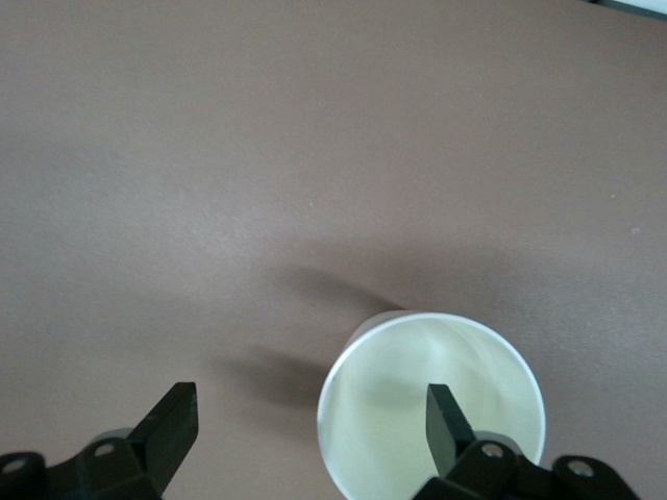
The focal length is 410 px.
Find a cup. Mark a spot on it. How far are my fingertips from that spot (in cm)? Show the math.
Where the fingertips would meet: pixel (311, 407), depth ≈ 16.4 cm
Cup: pixel (376, 443), depth ≈ 19.8 cm
Ahead = object depth - fingertip depth = 19.8 - 16.4 = 3.4 cm
Right of the fingertips ≈ 3.0 cm
Down from the fingertips ≈ 3.1 cm
Distance = √(ahead² + right² + down²) = √(3.4² + 3.0² + 3.1²) = 5.5 cm
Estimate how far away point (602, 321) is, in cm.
21.9
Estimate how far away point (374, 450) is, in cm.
18.9
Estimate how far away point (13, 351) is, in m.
0.220
